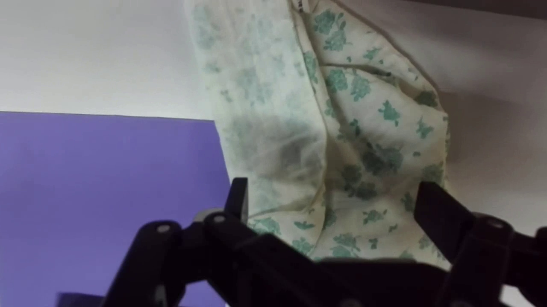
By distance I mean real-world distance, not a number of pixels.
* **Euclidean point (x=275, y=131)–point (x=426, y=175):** 9 cm
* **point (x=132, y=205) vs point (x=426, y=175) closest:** point (x=426, y=175)
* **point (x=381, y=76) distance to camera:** 19 cm
